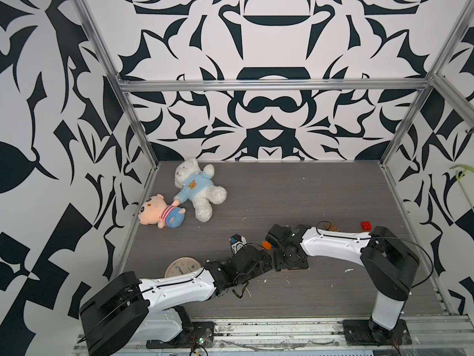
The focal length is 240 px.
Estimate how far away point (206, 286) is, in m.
0.565
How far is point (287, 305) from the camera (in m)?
0.812
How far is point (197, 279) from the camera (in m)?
0.557
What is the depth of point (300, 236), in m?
0.649
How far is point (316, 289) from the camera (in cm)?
84.3
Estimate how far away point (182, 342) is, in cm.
66.3
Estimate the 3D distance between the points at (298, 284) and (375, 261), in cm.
44.2
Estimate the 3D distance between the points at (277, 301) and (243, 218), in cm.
35.1
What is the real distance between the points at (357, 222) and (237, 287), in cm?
54.2
